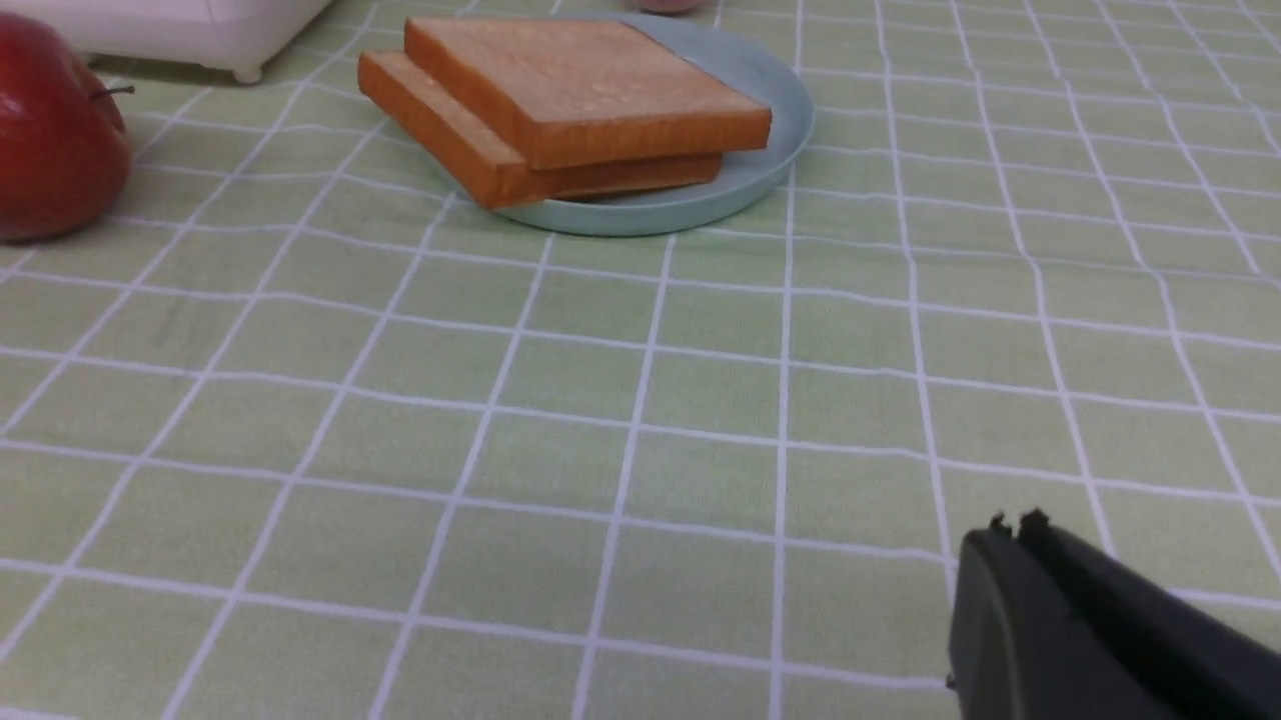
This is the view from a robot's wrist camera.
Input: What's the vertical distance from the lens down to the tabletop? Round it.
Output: around 21 cm
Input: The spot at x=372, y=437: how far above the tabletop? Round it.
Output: around 0 cm
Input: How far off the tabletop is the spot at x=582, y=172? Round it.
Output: around 3 cm
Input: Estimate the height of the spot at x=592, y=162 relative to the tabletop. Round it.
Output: around 4 cm
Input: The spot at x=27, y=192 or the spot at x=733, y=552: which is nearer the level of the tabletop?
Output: the spot at x=733, y=552
